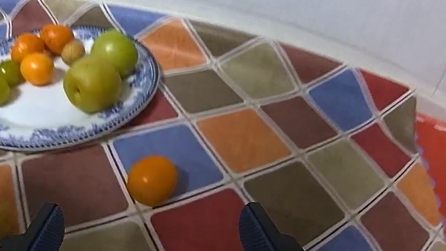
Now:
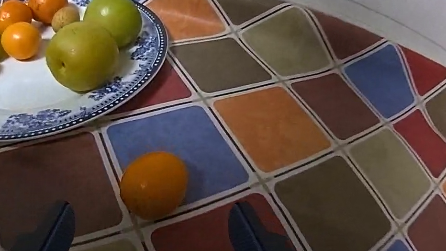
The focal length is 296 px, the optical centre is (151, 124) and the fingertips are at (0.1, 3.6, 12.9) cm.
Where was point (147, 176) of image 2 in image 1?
[148, 173]
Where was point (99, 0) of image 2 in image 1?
[104, 38]
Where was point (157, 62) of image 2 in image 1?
[151, 89]
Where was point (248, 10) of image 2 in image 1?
[226, 45]
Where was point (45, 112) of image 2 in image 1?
[63, 128]
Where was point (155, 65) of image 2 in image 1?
[149, 92]
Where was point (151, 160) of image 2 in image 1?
[150, 161]
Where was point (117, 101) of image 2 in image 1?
[121, 120]
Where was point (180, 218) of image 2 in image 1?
[172, 205]
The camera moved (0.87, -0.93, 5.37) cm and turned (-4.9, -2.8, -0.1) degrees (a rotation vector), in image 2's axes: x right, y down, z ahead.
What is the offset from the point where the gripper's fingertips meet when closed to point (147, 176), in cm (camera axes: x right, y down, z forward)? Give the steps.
Match in image 1: (148, 173)
Lens distortion: small
Corrected for the turn = (148, 173) rotated by (4.9, 2.8, 0.1) degrees = (162, 147)
Disparity in y = 147 - 176 = -29 px
Pixels from centre = 147 - 124 = 23 px
Depth = (focal length · move down - pixels from centre · move ahead) / disparity = (296 · (-0.93) - 23 · 5.37) / (-29) = (-275.28 - 123.51) / (-29) = -398.79 / (-29) = 13.8 cm
Right of the camera = (x - centre x) · depth / focal length = (147 - 151) · 13.8 / 296 = -0.2 cm
Down from the camera = (y - centre y) · depth / focal length = (176 - 124) · 13.8 / 296 = 2.4 cm
From the fingertips = (right, down, depth) - fingertips = (-0.2, 2.4, 13.8) - (0.1, 3.6, 12.9) = (-0.3, -1.2, 0.9) cm
Is that point where the fingertips would close? maybe
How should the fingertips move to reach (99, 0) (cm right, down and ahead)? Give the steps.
Match in image 1: (104, 38)
Lens distortion: noticeable, but triangulation still works here
Corrected for the turn = (104, 38) rotated by (4.9, 2.8, 0.1) degrees = (118, 10)
Disparity in x = 118 - 99 = 19 px
Pixels from centre = 118 - 151 = -33 px
Depth = (focal length · move right - pixels from centre · move ahead) / disparity = (296 · 0.87 - (-33) · 5.37) / 19 = (257.52 - (-177.21)) / 19 = 434.73 / 19 = 22.9 cm
Right of the camera ≈ -4.4 cm
Down from the camera ≈ -10.4 cm
From the fingertips = (right, down, depth) - fingertips = (-4.4, -10.4, 22.9) - (0.1, 3.6, 12.9) = (-4.5, -14.0, 10.0) cm
Is that point where the fingertips would close? no
